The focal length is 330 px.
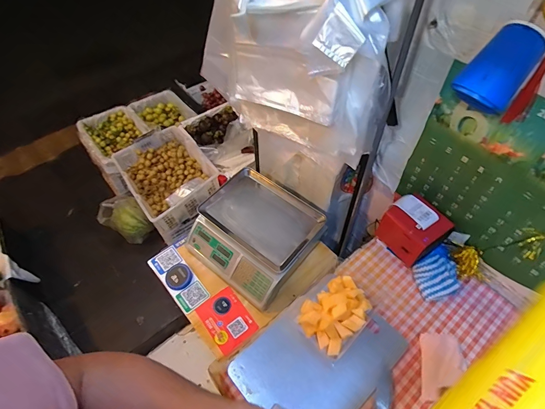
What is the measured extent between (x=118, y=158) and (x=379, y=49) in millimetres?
1530

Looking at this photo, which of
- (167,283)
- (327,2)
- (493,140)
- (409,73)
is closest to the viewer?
(327,2)

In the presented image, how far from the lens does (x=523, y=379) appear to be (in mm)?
264

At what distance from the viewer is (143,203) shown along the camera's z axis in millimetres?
1567

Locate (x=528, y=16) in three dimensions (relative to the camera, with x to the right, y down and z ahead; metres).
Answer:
(0.400, -0.295, 0.514)

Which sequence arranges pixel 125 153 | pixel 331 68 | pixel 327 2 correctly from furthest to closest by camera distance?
1. pixel 125 153
2. pixel 331 68
3. pixel 327 2

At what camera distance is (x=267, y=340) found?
0.747 metres

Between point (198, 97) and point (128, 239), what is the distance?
3.576 ft

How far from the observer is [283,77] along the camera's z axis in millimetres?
709

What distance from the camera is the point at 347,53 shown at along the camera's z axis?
56.3 centimetres

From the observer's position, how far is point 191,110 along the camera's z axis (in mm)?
2230

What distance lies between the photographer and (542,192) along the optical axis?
641mm

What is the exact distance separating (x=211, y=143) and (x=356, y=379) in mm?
1418

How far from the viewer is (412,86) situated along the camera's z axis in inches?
29.38

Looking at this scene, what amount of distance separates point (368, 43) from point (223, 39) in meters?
0.475

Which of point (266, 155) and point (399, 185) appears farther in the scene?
point (266, 155)

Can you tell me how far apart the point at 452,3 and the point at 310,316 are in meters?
0.676

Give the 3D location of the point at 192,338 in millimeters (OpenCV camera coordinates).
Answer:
(-390, 655, 1598)

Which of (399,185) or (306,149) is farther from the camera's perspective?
(399,185)

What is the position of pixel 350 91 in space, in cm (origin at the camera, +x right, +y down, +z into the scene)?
(15.3, -22.2, 64.5)

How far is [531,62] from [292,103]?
1.330 ft

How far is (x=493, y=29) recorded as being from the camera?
1.842 feet

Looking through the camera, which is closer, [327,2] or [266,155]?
[327,2]
